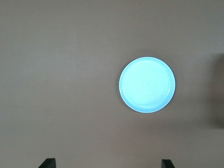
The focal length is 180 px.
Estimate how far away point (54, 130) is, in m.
0.656
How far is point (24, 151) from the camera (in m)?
0.673
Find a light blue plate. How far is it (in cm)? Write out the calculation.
Pixel: (148, 84)
Edge pixels: (118, 84), (175, 84)
Size in the image = 175 - 118 = 57 px
True size ~ 19.0 cm
Depth = focal length * true size / size in the image = 180 * 19.0 / 57 = 60.0 cm
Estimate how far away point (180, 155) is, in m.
0.643
